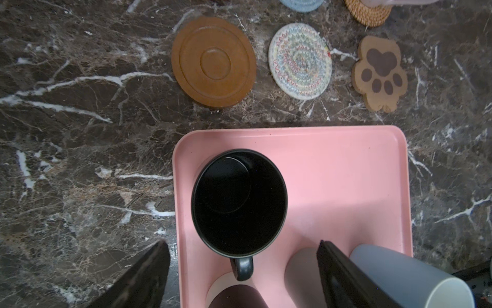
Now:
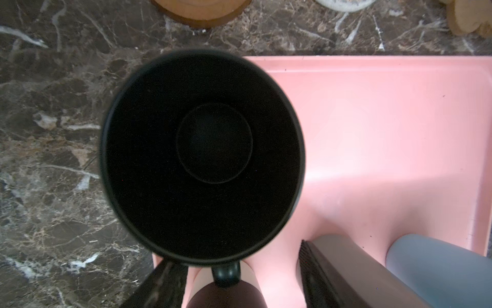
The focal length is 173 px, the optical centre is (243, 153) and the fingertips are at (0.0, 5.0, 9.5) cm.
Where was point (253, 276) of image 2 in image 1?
[253, 284]
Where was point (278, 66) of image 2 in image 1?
[265, 133]
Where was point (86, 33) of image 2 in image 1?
[140, 113]
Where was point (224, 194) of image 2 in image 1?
[232, 220]
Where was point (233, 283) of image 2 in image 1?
[248, 277]
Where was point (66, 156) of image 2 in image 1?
[115, 198]
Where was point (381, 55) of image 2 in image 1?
[328, 124]
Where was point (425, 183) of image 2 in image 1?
[367, 206]
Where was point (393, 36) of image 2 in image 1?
[334, 112]
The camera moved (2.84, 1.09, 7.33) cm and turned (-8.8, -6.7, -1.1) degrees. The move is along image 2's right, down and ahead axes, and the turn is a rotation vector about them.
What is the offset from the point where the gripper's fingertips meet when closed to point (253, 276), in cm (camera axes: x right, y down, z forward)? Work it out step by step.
In image 1: (253, 284)
Lens distortion: small
With the camera's turn undone = (253, 284) rotated by (8.8, 6.7, 1.1) degrees = (270, 248)
Disparity in y = 248 - 276 = -28 px
Pixels from centre = 248 - 153 = 95 px
Depth = (focal length * move down - pixels from centre * move ahead) / disparity = (173 * 1.09 - 95 * 7.33) / (-28) = (188.57 - 696.35) / (-28) = -507.78 / (-28) = 18.1 cm
Right of the camera ≈ 1.1 cm
Down from the camera ≈ 12.0 cm
From the fingertips = (right, down, depth) - fingertips = (1.1, 12.0, 18.1) - (0.0, 5.0, 9.5) = (1.1, 7.0, 8.6) cm
Between the fingers? no
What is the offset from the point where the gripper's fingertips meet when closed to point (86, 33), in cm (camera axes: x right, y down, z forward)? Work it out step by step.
In image 1: (140, 113)
Lens distortion: small
With the camera's turn undone = (140, 113) rotated by (8.8, 6.7, 1.1) degrees = (163, 85)
Disparity in x = 163 - 86 = 77 px
Pixels from centre = 163 - 243 = -80 px
Depth = (focal length * move right - pixels from centre * move ahead) / disparity = (173 * 2.84 - (-80) * 7.33) / 77 = (491.32 - (-586.4)) / 77 = 1077.72 / 77 = 14.0 cm
Right of the camera ≈ -12.8 cm
Down from the camera ≈ -9.1 cm
From the fingertips = (right, down, depth) - fingertips = (-12.8, -9.1, 14.0) - (0.0, 5.0, 9.5) = (-12.8, -14.1, 4.5) cm
Between the fingers? no
